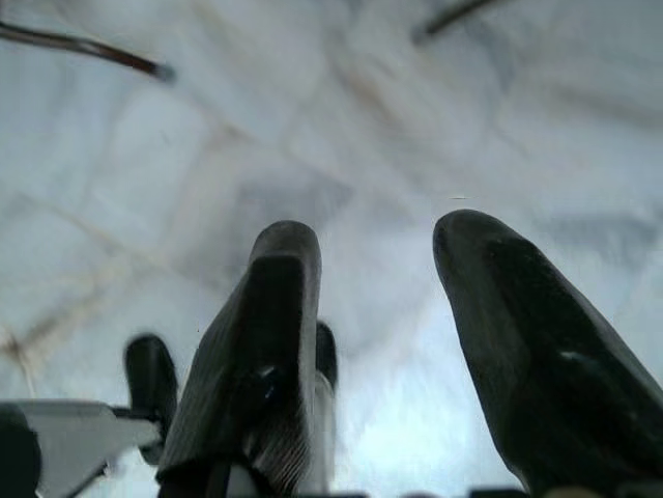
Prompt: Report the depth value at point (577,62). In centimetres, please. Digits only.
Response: 82.0

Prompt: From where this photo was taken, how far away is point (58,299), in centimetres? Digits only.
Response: 65.4

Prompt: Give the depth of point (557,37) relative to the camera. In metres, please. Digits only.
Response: 0.818

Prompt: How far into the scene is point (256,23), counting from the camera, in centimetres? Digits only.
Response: 74.5

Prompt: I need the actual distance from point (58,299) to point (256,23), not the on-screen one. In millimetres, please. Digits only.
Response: 576

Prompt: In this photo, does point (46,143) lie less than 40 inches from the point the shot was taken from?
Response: Yes

